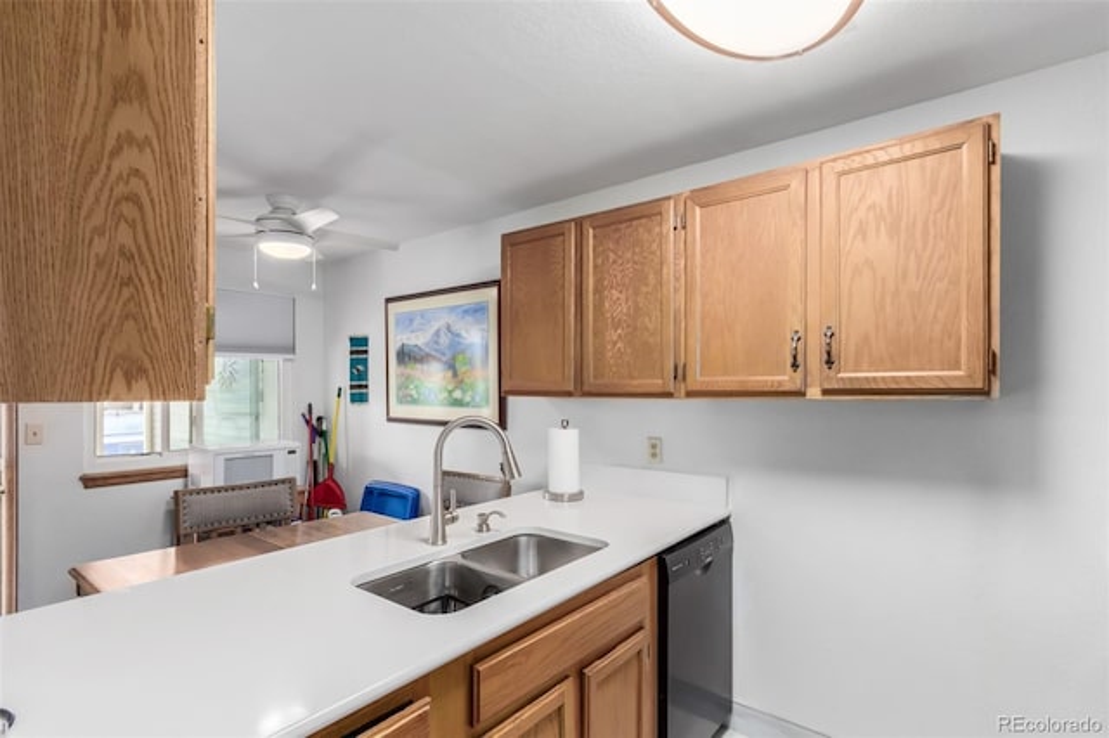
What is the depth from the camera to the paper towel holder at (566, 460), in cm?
237.8
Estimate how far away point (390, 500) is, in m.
3.578
